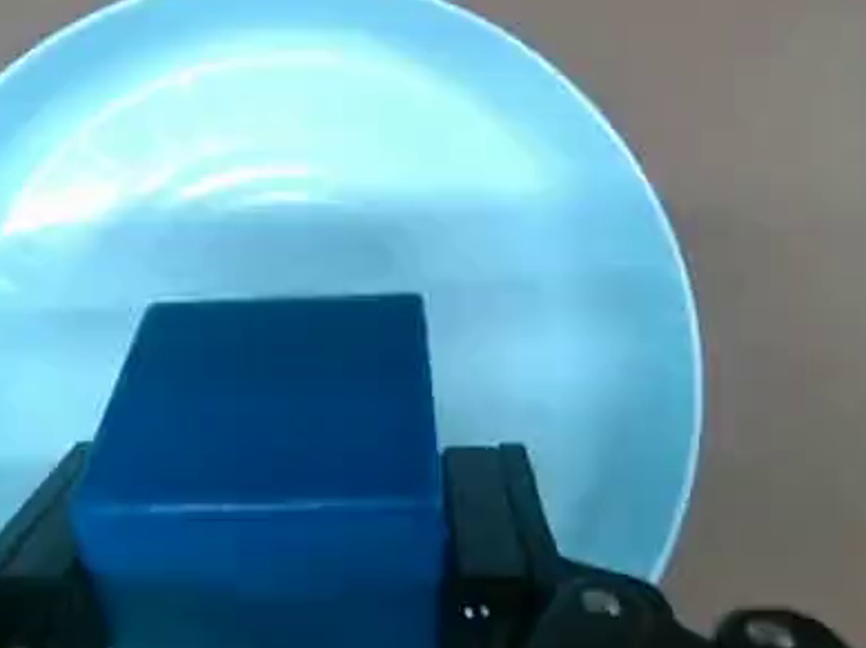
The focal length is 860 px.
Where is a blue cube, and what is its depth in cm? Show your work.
Pixel: (266, 468)
Endpoints: (72, 522), (441, 509)
Size in the image = √((441 - 72)² + (522 - 509)²) = 369 px
Physical size ≈ 4.7 cm
Distance = focal length · physical size / size in the image = 860 · 4.7 / 369 = 11.0 cm
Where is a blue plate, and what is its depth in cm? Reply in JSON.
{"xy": [274, 112], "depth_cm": 20.5}
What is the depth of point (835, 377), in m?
0.229
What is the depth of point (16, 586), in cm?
10.6
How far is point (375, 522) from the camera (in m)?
0.110
